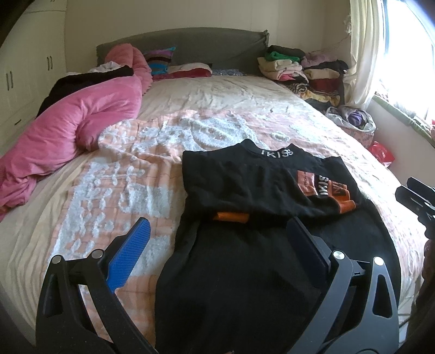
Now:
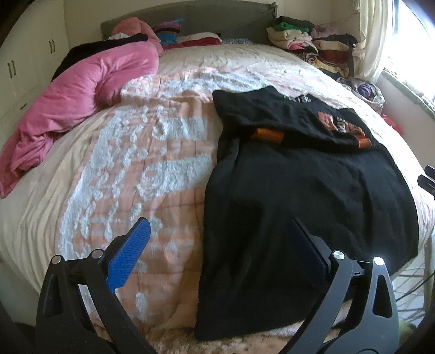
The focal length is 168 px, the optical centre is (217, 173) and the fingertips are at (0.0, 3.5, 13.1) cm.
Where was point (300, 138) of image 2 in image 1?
[268, 218]
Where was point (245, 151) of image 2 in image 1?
[203, 239]
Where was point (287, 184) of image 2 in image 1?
[239, 282]
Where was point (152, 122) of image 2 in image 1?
[121, 186]
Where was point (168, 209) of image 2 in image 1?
[127, 293]
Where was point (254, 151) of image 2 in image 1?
[212, 239]
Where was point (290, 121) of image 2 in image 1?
[261, 193]
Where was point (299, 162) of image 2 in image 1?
[260, 251]
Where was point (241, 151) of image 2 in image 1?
[199, 239]
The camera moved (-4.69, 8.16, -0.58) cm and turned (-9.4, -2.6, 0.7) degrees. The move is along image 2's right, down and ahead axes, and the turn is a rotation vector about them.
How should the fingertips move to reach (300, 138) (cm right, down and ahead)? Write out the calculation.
In image 1: (268, 218)
Lens distortion: too large to triangulate
Depth by eye ~ 23.9 cm
Right of the camera ~ 13.3 cm
Down from the camera ~ -5.6 cm
From the fingertips = (right, down, depth) - fingertips = (13.3, -5.6, 23.9) - (0.0, 3.5, 13.1) = (13.3, -9.1, 10.8) cm
Between the fingers? no
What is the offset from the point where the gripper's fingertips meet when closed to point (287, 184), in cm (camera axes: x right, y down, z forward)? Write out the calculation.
In image 1: (239, 282)
Lens distortion: too large to triangulate
Depth by eye ~ 18.2 cm
Right of the camera ~ 8.1 cm
Down from the camera ~ 1.3 cm
From the fingertips = (right, down, depth) - fingertips = (8.1, 1.3, 18.2) - (0.0, 3.5, 13.1) = (8.1, -2.2, 5.1) cm
Between the fingers? no
